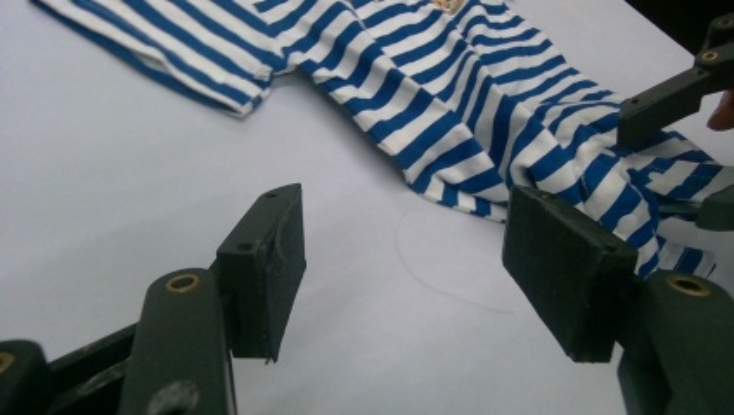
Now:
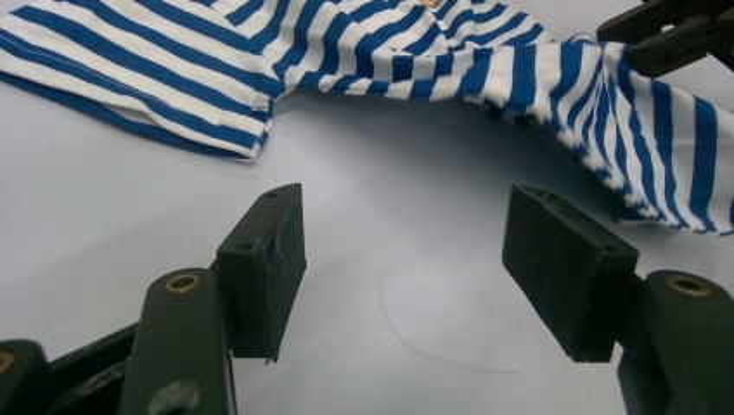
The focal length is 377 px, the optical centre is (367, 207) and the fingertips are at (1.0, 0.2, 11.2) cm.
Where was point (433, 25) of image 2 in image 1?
[447, 26]
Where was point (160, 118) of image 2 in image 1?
[173, 68]
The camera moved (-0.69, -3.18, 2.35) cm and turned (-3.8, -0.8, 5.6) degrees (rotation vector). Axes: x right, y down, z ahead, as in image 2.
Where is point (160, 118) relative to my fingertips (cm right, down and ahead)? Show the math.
In image 1: (173, 68)
Lens distortion: small
With the camera's turn undone = (173, 68) rotated by (3.8, 0.8, -5.6) degrees = (161, 60)
Parallax in y = 60 - 118 = -58 px
Pixels from centre = 60 - 207 = -147 px
Depth = (focal length × move down - pixels from centre × move ahead) / parallax = (377 × (-3.18) - (-147) × 2.35) / (-58) = (-1198.86 - (-345.45)) / (-58) = -853.41 / (-58) = 14.7 cm
Right of the camera = (x - centre x) × depth / focal length = (160 - 367) × 14.7 / 377 = -8.1 cm
Down from the camera = (y - centre y) × depth / focal length = (118 - 207) × 14.7 / 377 = -3.5 cm
Offset = (right, down, depth) - fingertips = (-8.1, -3.5, 14.7) - (1.0, 0.2, 11.2) = (-9.1, -3.7, 3.5) cm
Is that point where the fingertips would close? no
